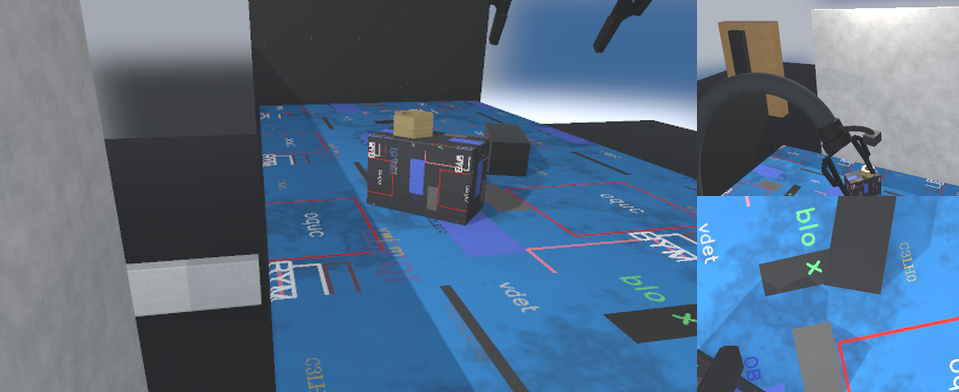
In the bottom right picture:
Checking: how far is the block at x=863, y=217 from my camera right now? 0.253 metres or so.
So how far away from us is the surface at x=899, y=235 in this picture? Close to 0.290 metres.
what is distance of the surface at x=958, y=390 to the camera The depth is 0.293 metres.
